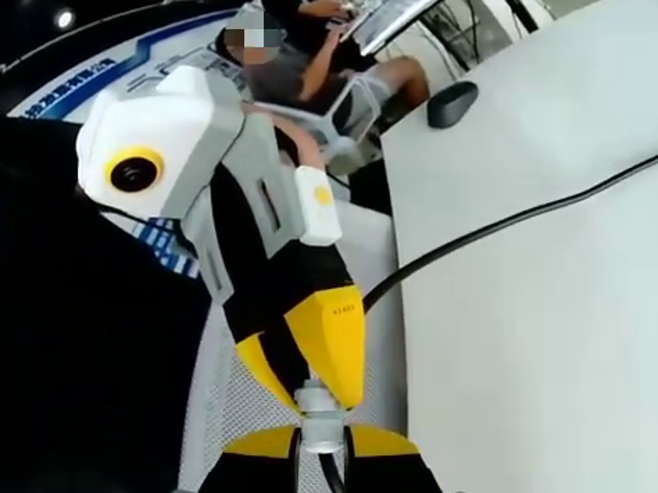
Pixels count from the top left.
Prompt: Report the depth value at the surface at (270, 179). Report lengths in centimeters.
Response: 11.4 cm

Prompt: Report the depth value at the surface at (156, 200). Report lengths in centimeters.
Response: 12.9 cm

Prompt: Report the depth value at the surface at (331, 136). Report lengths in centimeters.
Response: 137.7 cm

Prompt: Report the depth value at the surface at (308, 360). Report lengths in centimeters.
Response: 10.4 cm

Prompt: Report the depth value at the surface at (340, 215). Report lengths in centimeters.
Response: 35.7 cm

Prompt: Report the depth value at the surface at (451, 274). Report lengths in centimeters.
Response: 25.8 cm

